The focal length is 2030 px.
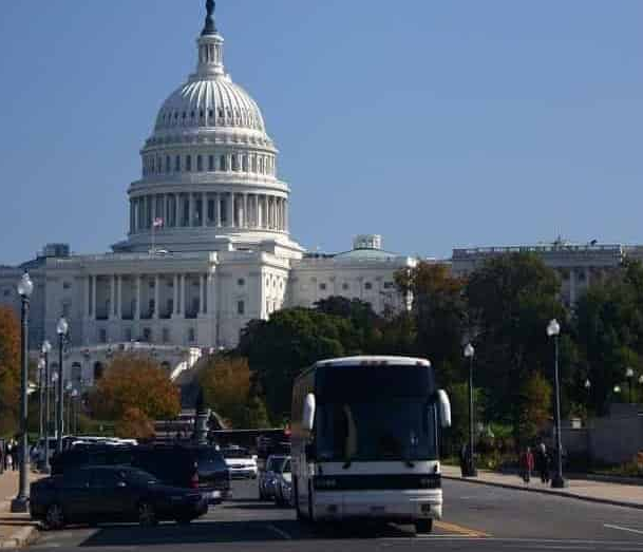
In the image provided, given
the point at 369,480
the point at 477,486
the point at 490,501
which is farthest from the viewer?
the point at 477,486

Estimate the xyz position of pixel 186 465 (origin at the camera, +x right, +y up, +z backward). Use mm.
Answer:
(-3203, -4505, -48097)

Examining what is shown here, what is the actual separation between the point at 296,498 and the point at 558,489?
2139cm

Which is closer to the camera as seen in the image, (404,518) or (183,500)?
(404,518)

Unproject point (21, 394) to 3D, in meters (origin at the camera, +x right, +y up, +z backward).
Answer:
(-7.70, -3.04, -52.08)

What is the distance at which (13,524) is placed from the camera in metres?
45.3

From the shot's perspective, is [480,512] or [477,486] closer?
[480,512]

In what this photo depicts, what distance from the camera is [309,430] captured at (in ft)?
126

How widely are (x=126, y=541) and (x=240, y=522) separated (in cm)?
689

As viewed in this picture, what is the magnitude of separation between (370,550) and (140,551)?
13.9 ft

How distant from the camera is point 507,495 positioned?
198ft

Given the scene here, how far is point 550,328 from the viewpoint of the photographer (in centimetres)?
6821

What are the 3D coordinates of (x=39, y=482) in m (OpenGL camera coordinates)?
(-6.26, -4.60, -45.06)

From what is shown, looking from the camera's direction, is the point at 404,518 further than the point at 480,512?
No

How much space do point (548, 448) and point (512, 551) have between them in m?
45.5

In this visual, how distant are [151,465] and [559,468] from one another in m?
20.0

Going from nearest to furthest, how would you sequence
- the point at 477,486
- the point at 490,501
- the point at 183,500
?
the point at 183,500 → the point at 490,501 → the point at 477,486

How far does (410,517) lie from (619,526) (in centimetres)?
644

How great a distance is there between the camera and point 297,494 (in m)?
43.0

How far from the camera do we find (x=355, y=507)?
37262 millimetres

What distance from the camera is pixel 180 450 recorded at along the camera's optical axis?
48846 mm

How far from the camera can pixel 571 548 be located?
34.9 m

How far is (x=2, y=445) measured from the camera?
40212 millimetres
